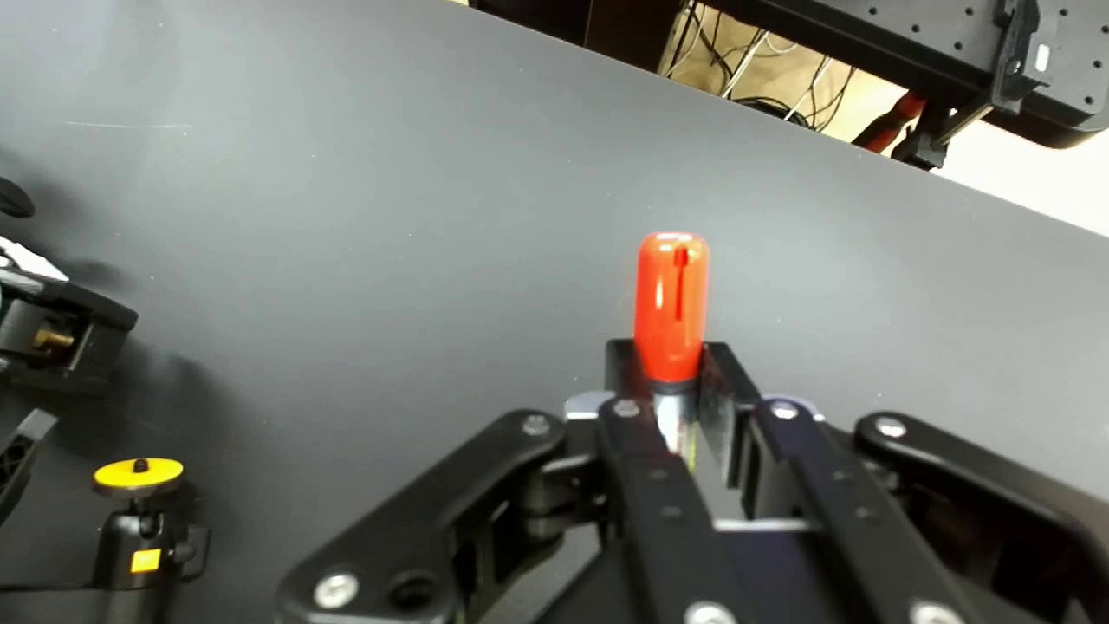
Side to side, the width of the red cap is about 17 millimeters.
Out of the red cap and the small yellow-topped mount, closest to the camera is the red cap.
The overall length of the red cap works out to 38 millimeters.
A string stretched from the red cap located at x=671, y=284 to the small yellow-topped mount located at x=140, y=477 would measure 261 millimeters.
